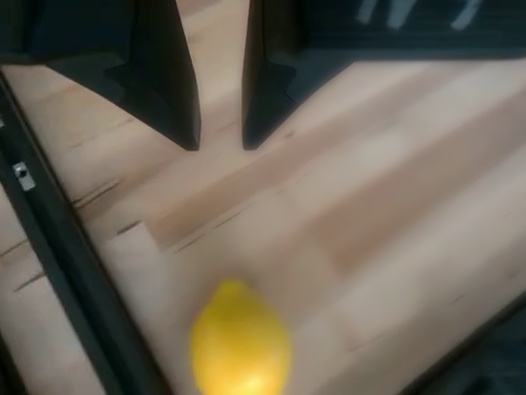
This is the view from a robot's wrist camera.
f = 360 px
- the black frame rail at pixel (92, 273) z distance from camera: 16.2 cm
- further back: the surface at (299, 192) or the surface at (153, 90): The surface at (299, 192)
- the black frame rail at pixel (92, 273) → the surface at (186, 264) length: 4.6 cm
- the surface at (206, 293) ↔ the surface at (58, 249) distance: 7.4 cm
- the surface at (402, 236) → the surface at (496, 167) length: 8.2 cm
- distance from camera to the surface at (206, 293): 18.5 cm
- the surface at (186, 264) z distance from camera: 18.7 cm
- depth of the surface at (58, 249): 16.2 cm
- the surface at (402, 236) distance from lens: 20.8 cm
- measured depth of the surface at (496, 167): 22.7 cm
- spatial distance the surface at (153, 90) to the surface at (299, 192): 14.5 cm
